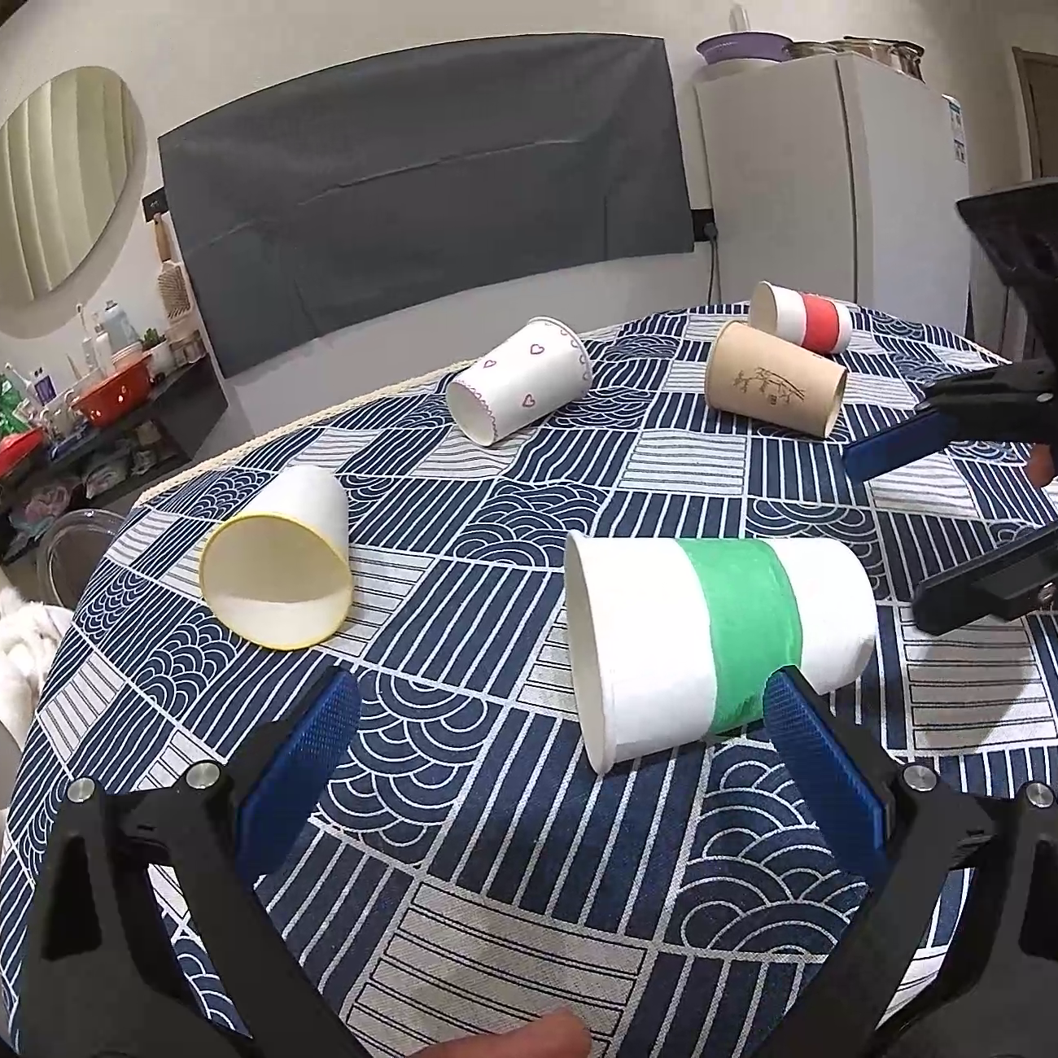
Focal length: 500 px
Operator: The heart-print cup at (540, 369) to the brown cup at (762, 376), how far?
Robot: 14.9 centimetres
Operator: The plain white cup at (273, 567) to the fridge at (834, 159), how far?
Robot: 106.7 centimetres
